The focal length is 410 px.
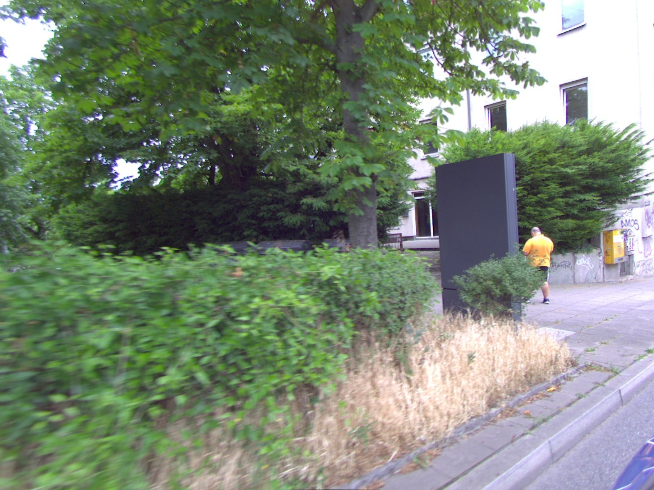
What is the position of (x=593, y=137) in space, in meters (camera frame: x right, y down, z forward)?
(7.32, -2.83, 10.98)

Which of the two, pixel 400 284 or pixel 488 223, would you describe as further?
pixel 400 284

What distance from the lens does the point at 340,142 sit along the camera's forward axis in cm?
414

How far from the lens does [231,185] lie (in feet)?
40.7

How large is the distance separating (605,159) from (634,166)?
2.26 meters

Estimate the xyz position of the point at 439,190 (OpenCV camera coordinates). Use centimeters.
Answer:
(182, -85, 654)

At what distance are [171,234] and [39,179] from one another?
3474 millimetres

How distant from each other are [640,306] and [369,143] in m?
7.51

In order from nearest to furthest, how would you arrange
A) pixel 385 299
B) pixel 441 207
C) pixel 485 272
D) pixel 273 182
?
pixel 485 272, pixel 441 207, pixel 385 299, pixel 273 182

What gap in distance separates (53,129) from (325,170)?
34.3 ft

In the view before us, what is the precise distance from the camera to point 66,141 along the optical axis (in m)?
10.6

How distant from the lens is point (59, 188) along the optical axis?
1035 cm

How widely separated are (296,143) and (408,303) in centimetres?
493

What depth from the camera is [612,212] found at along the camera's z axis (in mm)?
12385

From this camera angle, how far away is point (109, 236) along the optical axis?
552 inches

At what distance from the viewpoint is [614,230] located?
12.5 metres

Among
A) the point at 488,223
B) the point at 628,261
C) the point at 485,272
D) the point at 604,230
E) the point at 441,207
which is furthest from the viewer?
the point at 628,261

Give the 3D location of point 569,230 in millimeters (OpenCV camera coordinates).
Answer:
(7010, -401, 11586)

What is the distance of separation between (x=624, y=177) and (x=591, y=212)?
1.38 m

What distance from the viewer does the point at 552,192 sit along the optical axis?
1078cm

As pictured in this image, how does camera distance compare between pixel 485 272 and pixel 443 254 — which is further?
pixel 443 254

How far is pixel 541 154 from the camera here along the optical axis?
10.7 m
